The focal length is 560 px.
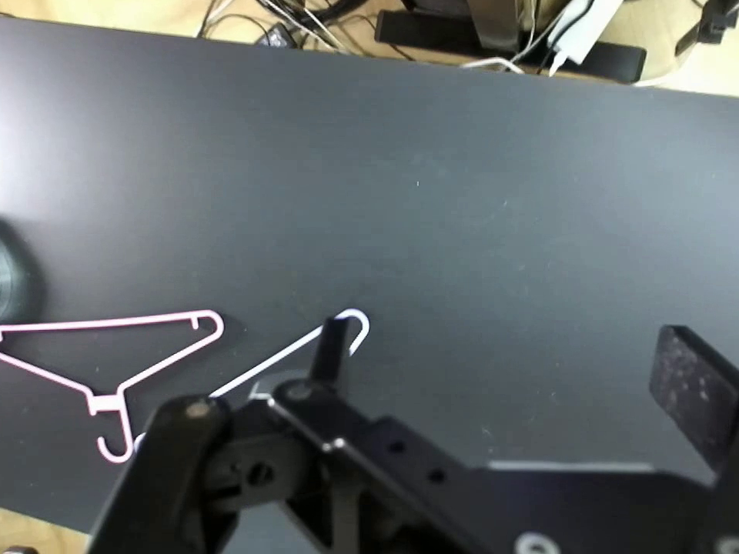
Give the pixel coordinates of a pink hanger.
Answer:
(106, 403)

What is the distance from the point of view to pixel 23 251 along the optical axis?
78.4 centimetres

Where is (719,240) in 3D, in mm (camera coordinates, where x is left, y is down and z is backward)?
(-358, -37, -561)

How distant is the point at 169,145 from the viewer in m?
0.700

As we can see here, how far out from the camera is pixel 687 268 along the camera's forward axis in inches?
22.56

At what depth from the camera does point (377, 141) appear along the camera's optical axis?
0.634 meters

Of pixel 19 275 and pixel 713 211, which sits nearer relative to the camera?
pixel 713 211

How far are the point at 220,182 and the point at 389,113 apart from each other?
0.727 feet

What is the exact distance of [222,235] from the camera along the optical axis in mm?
700

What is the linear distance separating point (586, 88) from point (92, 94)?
0.582 metres

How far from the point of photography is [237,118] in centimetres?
67.2

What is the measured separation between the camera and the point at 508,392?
644mm

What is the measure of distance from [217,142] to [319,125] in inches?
5.08

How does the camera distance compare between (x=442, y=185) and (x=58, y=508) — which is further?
(x=58, y=508)

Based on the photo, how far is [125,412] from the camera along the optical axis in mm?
785

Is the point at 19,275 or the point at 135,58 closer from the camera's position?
the point at 135,58

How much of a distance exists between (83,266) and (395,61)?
0.483 metres

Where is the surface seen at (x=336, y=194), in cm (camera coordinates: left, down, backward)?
(3.8, -9.6, -65.6)

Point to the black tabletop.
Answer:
(503, 254)
